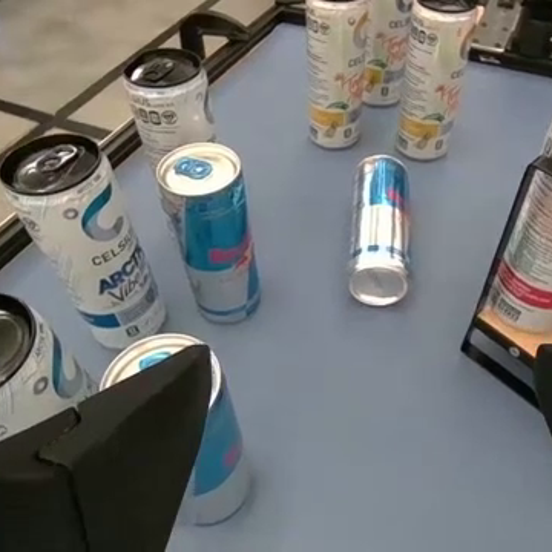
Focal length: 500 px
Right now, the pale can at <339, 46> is 40.2 cm from the gripper tips.
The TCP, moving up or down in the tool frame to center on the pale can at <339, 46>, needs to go 10.1 cm up.
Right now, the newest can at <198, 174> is 22.6 cm from the gripper tips.
